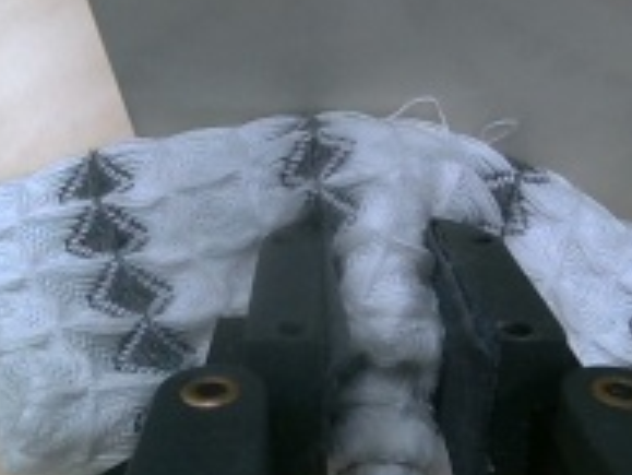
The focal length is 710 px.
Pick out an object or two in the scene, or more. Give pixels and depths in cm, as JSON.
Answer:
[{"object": "white cloth", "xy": [106, 270], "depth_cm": 10.0}]

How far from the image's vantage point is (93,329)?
0.322ft

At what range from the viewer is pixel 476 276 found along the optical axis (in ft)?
0.285

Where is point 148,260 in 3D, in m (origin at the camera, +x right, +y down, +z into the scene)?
(-0.024, 0.003, 0.100)

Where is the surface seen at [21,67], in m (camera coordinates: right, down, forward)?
(-0.119, -0.069, 0.285)

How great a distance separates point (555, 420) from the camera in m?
0.070

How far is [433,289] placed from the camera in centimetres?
9.6

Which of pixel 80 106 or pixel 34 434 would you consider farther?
pixel 80 106

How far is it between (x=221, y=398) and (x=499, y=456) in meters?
0.031

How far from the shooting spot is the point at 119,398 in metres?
0.098

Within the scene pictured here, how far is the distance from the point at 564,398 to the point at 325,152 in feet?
0.171

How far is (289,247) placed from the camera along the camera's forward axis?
95 mm

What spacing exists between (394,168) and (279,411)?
0.044 meters

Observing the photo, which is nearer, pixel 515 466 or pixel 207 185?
pixel 515 466

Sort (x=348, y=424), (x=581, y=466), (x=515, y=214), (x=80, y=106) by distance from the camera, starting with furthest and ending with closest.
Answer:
(x=80, y=106), (x=515, y=214), (x=348, y=424), (x=581, y=466)

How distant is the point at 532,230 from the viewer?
0.111m

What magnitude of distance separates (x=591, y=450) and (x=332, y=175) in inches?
2.12

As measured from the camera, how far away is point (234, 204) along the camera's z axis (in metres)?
0.102
